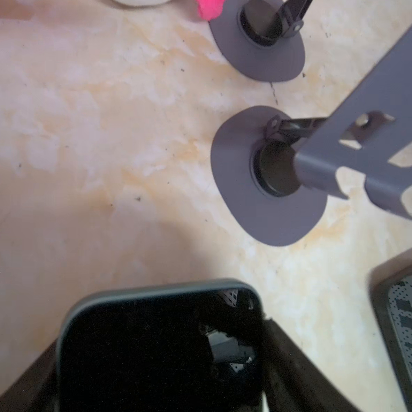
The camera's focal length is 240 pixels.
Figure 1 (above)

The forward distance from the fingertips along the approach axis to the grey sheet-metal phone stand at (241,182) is 0.067 metres.
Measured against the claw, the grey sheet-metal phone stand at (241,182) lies right.
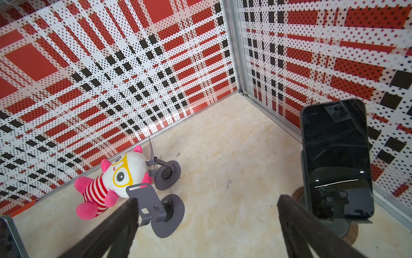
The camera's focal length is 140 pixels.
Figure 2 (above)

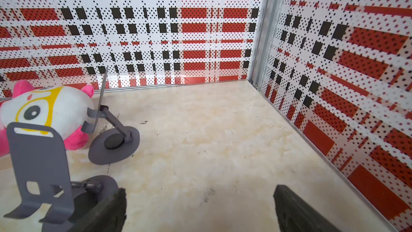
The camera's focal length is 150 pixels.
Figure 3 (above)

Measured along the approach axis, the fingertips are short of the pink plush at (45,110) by 0.143 metres.
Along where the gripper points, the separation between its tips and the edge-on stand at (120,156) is 0.137 metres.
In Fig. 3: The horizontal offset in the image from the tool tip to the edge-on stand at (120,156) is 0.131 metres to the left.
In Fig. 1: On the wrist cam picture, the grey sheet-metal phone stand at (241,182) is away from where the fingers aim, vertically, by 0.034 metres up.
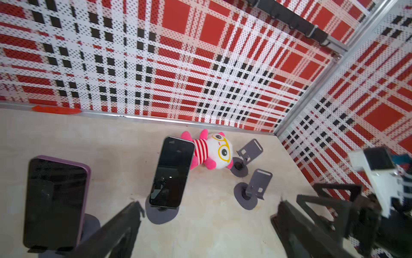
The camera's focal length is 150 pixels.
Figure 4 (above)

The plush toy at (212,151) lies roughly 0.381 metres from the fingertips.
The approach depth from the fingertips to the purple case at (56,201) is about 0.084 metres.
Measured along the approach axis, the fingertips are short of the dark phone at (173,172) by 0.184 metres.
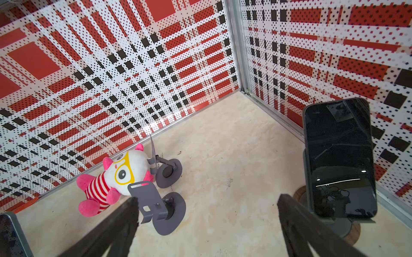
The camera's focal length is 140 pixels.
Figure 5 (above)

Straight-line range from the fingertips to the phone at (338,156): 0.192 metres.
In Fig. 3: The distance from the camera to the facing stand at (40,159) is 0.138 metres.
